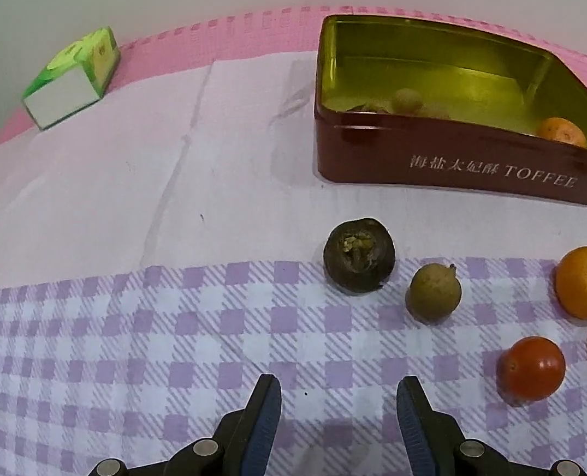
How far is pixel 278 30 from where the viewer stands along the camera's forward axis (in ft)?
1.145

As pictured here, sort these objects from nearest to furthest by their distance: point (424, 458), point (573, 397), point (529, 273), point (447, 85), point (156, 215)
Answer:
point (424, 458), point (573, 397), point (529, 273), point (156, 215), point (447, 85)

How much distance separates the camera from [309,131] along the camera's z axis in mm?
232

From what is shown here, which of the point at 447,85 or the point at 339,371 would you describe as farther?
the point at 447,85

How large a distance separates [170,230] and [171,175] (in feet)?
0.163

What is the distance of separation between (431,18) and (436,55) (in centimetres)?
15.2

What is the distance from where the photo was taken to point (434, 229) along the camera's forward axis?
0.177 meters

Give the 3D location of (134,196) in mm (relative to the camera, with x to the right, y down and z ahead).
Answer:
(-114, -33, 222)

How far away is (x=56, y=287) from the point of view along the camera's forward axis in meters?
0.191

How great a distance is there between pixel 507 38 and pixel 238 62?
0.265 m

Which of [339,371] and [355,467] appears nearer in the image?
[355,467]

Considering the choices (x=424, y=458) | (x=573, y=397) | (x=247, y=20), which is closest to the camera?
(x=424, y=458)

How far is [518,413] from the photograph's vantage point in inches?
4.60

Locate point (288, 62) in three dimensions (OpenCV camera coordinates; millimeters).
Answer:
(-10, -173, 297)

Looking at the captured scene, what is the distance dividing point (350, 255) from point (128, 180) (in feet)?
0.596

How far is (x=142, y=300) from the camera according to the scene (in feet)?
0.573

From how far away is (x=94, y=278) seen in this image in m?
0.189

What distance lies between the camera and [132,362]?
0.156m

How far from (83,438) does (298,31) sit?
422 millimetres

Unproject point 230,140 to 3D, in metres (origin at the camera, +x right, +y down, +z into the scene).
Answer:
(-0.047, -0.072, 0.237)

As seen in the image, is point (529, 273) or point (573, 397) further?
point (529, 273)

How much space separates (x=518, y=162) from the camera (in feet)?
0.537

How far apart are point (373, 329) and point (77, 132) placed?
0.351m
